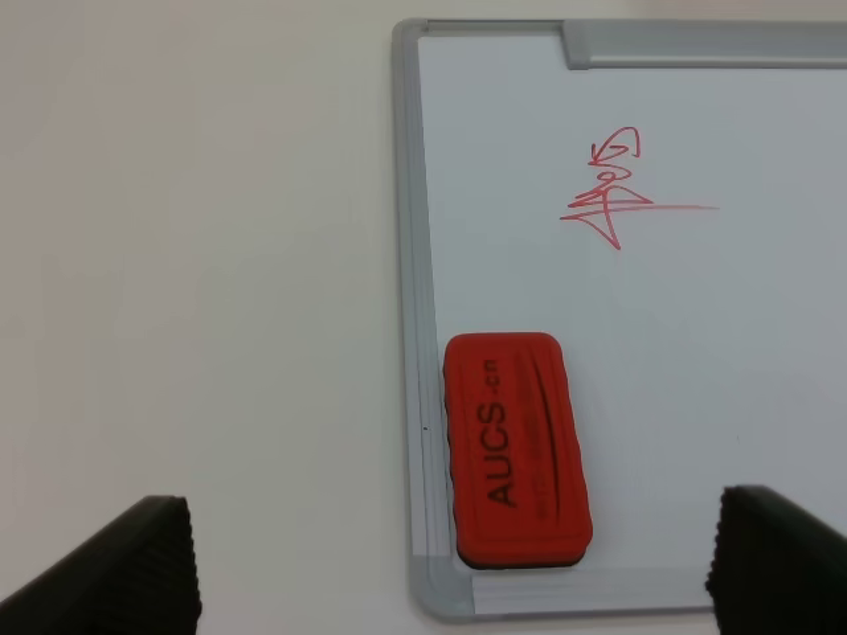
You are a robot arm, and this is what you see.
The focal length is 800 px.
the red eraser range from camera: 36.2 centimeters
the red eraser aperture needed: 5.8 centimeters
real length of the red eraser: 11.3 centimeters
